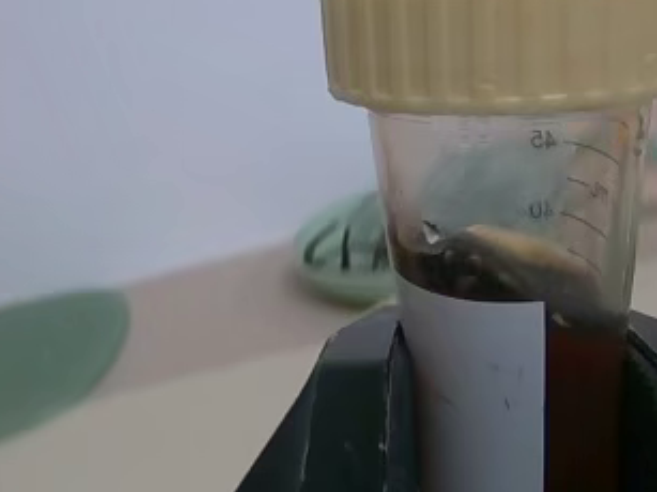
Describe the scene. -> A clear plastic container with a ribbed cream lid and dark reddish-brown contents is held up close to the camera by dark gripper fingers. Behind it, blurry green objects rest on a pale surface in front of a light wall.
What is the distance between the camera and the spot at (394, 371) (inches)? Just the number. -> 3.2
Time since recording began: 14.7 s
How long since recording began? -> 14.7 s
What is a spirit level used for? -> It checks whether a surface is perfectly horizontal or vertical.
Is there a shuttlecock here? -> No, there isn't.
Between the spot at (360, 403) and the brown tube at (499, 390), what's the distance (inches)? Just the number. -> 0.5
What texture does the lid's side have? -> It has vertical ridges running around it.
